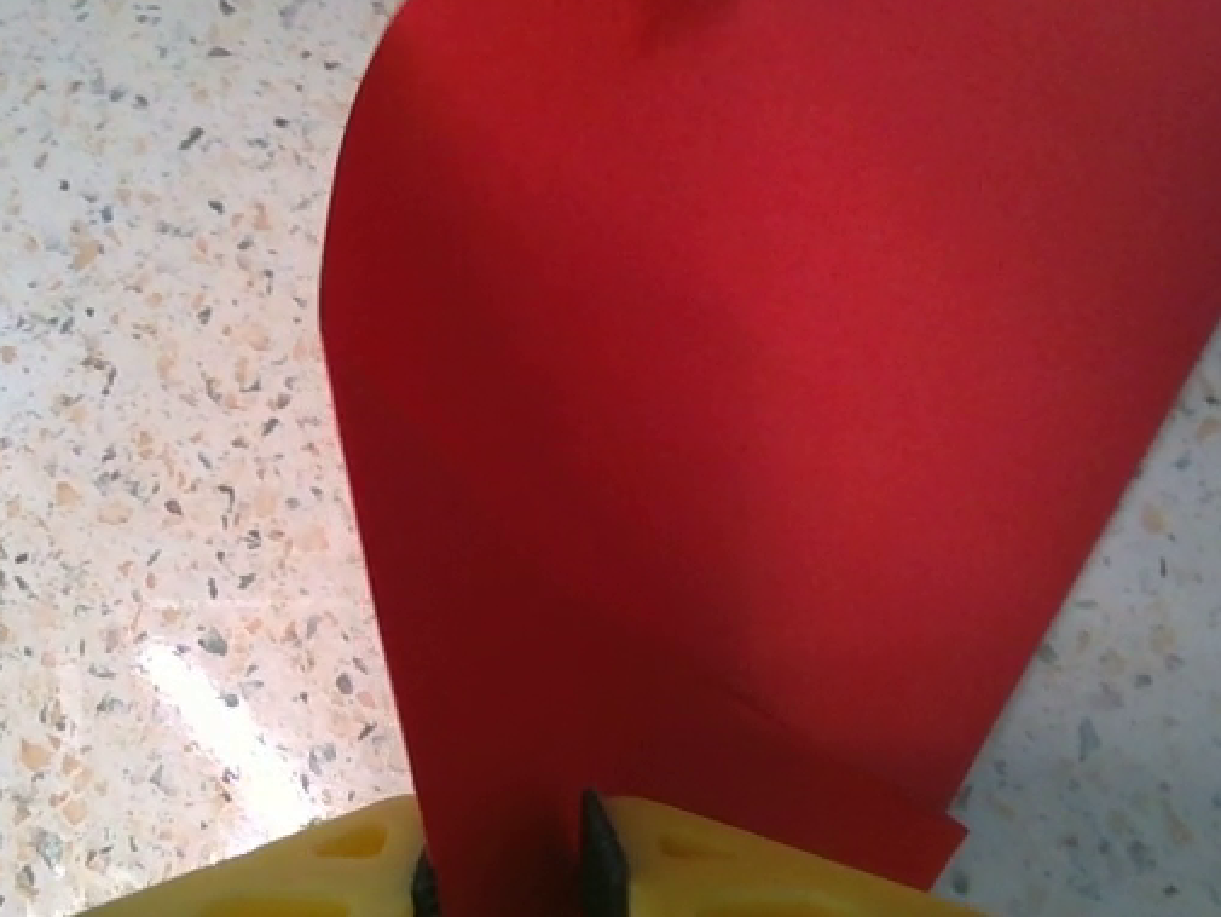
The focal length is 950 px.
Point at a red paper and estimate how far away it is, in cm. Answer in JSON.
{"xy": [782, 274], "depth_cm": 11.9}
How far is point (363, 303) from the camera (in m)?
0.134
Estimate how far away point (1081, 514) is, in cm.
10.7
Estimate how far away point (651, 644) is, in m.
0.116
